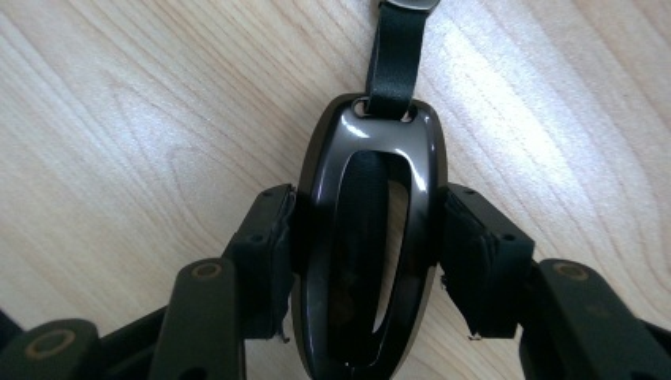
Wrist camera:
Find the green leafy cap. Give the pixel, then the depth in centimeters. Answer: I can't find the green leafy cap in this picture.
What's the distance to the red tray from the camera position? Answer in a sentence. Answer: The camera can't see the red tray from here.
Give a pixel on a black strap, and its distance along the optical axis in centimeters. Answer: x=396, y=48, 7.9 centimetres
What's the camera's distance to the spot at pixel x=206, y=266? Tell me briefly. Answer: About 6.8 centimetres from the camera.
